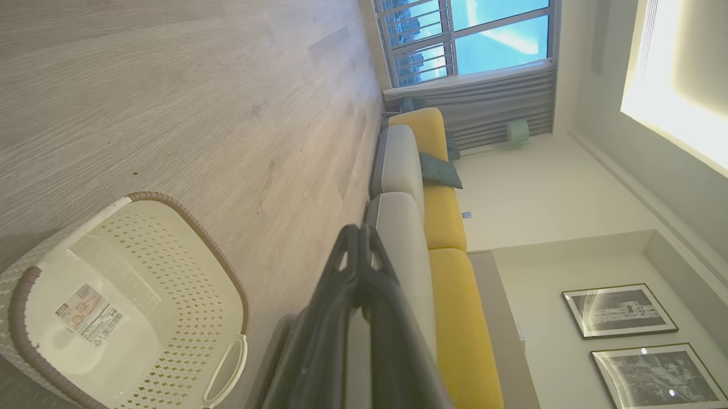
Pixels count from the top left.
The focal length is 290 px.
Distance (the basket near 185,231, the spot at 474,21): 13.6 feet.
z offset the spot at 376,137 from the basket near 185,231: 7.9 feet.
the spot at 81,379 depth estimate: 1.2 feet.
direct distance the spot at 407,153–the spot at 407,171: 1.0 feet.
